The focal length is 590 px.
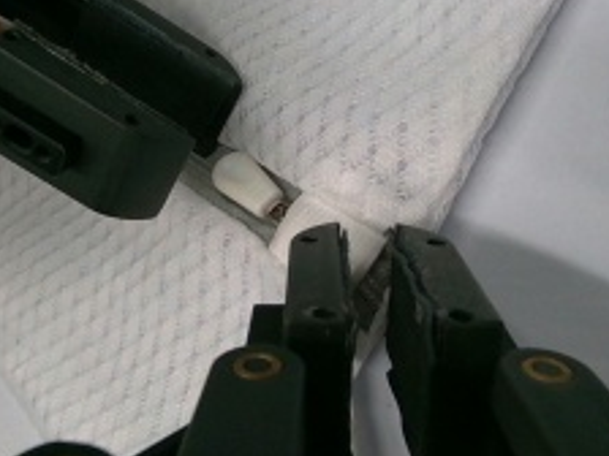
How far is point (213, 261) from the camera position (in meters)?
0.133

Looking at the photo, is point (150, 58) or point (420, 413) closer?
point (420, 413)

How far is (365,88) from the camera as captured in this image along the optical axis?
0.121m

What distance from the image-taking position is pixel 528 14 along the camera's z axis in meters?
0.105

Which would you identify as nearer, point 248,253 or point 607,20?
point 607,20

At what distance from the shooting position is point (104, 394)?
141mm

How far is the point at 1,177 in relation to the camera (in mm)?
180

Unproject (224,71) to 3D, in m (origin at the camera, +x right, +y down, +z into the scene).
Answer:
(-0.019, -0.036, 0.136)

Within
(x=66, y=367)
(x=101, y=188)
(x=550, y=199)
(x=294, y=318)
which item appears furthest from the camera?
(x=66, y=367)

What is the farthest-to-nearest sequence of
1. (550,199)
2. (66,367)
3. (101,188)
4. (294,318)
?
1. (66,367)
2. (101,188)
3. (550,199)
4. (294,318)

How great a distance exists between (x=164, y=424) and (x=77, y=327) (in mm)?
42

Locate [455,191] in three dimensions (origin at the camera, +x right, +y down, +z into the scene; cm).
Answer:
(2.7, -0.7, 10.6)

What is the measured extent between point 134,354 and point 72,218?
44 millimetres

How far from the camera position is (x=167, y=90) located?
5.45 inches

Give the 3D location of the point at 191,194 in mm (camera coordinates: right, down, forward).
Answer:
(-27, -8, 140)

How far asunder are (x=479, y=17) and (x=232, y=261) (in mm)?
71

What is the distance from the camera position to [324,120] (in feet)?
0.408

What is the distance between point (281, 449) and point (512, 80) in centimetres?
8.2

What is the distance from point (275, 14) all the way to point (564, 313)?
0.300ft

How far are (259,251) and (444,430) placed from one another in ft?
0.201

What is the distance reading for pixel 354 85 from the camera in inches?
4.84

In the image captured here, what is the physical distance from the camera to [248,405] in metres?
0.058

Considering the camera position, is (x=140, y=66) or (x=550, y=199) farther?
(x=140, y=66)
